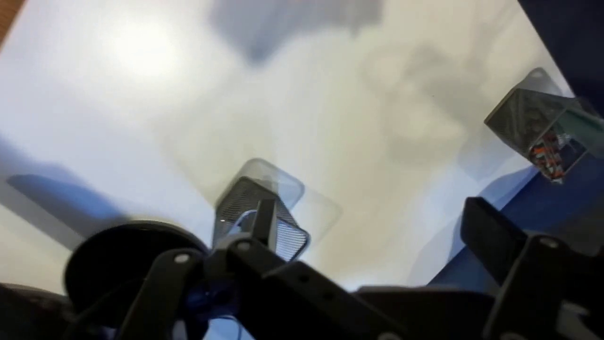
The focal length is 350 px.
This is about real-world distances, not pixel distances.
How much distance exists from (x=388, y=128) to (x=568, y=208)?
348 mm

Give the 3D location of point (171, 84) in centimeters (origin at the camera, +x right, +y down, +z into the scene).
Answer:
(-15.1, -9.9, 39.4)

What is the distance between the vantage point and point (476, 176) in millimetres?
593

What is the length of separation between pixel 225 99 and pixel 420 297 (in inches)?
14.54

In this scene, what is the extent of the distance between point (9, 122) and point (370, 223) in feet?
1.604

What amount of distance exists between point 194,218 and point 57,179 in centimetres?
16.6

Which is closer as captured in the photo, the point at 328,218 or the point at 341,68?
the point at 341,68

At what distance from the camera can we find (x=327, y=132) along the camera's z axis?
0.476 meters

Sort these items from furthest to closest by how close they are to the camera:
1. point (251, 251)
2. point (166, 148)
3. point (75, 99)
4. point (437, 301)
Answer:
point (166, 148)
point (75, 99)
point (251, 251)
point (437, 301)

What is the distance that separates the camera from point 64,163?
15.79 inches

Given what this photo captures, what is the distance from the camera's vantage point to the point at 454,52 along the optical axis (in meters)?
0.474

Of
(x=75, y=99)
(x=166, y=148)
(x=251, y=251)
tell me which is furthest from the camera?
(x=166, y=148)

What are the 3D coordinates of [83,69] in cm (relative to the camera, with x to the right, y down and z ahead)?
(-23.1, -10.7, 36.3)

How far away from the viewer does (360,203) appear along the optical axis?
1.804ft

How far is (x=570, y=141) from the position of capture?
47.9 centimetres

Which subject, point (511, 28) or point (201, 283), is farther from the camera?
point (511, 28)

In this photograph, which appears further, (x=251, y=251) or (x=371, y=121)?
(x=371, y=121)

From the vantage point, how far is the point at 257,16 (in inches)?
15.22

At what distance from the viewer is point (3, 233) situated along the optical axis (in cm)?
41.8

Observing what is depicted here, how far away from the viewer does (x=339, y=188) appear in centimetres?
52.5

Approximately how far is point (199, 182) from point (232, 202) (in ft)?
0.167

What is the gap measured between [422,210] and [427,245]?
8.5cm

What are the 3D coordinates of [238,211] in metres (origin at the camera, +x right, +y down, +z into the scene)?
(-0.087, 0.053, 0.457)
